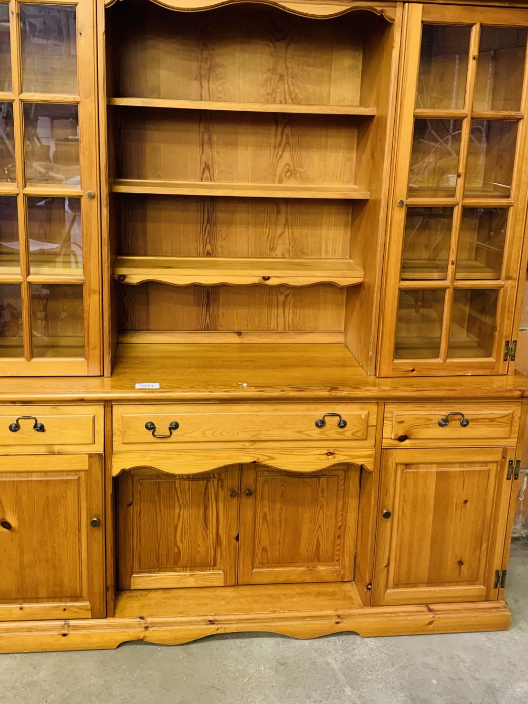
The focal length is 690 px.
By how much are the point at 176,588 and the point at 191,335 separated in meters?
0.87

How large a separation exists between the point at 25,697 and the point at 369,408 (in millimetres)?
1321

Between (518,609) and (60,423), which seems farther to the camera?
(518,609)

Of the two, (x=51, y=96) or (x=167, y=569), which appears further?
(x=167, y=569)

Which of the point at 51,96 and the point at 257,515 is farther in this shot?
the point at 257,515

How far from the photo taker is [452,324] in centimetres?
222

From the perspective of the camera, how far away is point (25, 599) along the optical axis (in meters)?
2.22

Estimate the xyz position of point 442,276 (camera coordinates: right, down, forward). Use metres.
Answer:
(0.57, -0.24, 2.18)

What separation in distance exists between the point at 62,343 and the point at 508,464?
4.88ft

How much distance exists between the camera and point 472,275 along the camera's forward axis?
2190 millimetres

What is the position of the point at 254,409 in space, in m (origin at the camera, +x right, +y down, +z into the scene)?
(-0.03, 0.17, 2.13)

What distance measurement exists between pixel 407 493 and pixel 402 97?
1248 mm

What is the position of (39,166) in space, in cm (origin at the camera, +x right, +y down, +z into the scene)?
(-66, -54, 197)

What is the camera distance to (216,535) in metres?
2.39

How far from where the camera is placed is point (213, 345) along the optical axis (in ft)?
8.11

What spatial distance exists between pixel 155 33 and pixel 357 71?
70 cm

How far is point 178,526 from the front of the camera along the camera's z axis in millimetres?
2374

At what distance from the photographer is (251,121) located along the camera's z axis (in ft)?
7.66

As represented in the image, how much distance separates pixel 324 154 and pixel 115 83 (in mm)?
751

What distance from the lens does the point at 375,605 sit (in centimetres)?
237

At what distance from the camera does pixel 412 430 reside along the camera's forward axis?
2.21 m
